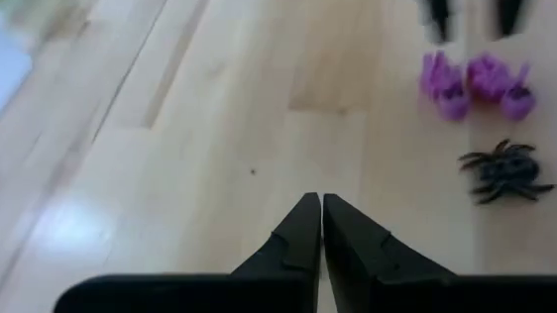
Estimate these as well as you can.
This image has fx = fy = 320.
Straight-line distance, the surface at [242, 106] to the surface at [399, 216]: 10.6 cm.
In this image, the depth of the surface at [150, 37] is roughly 25.1 cm.
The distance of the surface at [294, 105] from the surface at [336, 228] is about 10.5 cm.
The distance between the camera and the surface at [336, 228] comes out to 8.2 cm.
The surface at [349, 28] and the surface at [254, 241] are 13.5 cm apart.
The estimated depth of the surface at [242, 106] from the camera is 18.8 cm.
